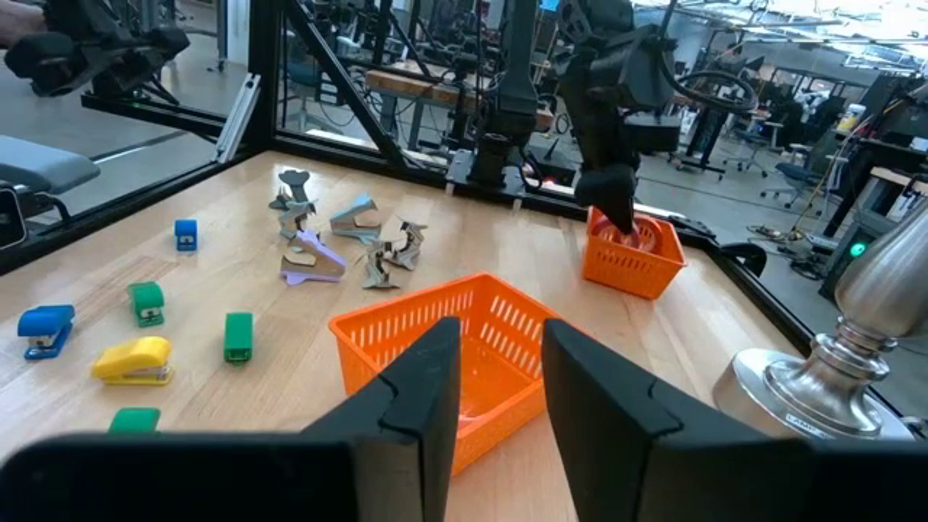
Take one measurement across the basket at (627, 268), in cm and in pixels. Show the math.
Actual size ~ 10.4 cm
Opposite edges: (586, 247), (683, 265)
Apparent size = sqrt((683 - 586)**2 + (265 - 247)**2) = 99 px
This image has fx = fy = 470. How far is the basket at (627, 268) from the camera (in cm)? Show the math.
Distance from the camera = focal length * actual size / apparent size = 470 * 10.4 / 99 = 49.4 cm
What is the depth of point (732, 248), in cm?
69.0
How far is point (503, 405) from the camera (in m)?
0.261
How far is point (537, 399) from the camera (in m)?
0.300
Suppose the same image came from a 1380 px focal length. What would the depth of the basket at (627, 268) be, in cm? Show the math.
Distance from the camera = focal length * actual size / apparent size = 1380 * 10.4 / 99 = 145.0 cm
